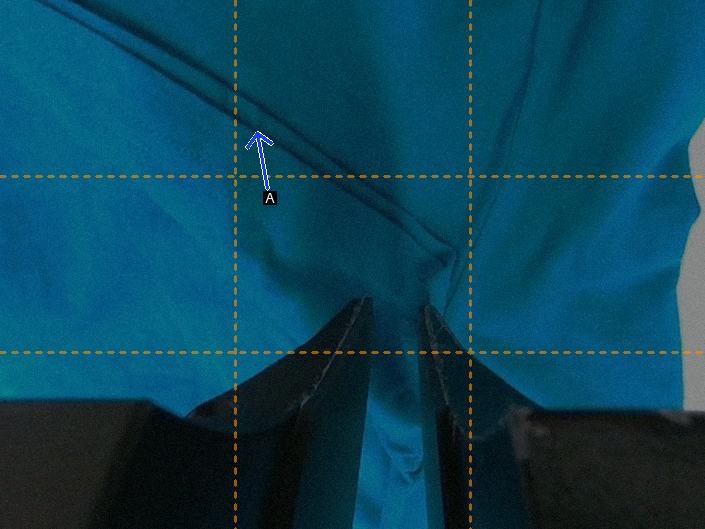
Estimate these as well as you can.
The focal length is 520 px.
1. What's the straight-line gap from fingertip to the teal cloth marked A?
roughly 67 mm
